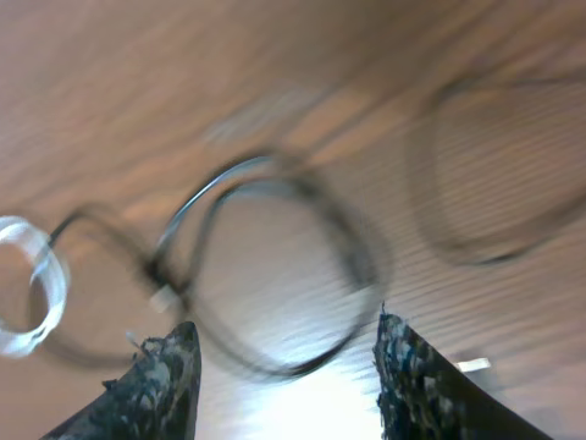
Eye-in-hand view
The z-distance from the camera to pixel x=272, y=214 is 26.3 cm.
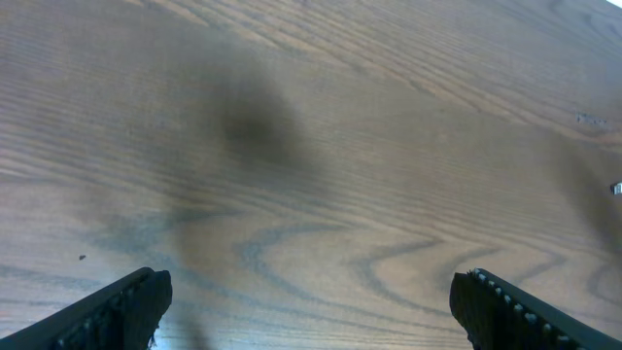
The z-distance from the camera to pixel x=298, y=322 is 27.5 cm.
